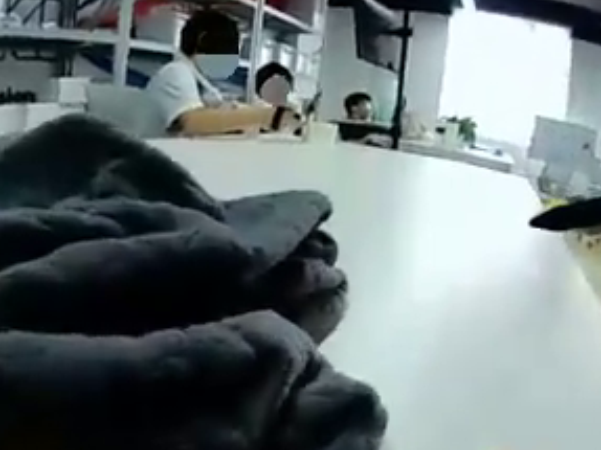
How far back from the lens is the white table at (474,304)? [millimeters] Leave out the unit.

350

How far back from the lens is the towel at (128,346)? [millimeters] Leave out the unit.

129

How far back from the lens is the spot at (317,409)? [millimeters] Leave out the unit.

160

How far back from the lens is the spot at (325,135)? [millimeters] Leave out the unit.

1937

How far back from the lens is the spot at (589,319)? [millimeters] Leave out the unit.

341

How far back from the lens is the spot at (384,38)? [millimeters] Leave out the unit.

2184

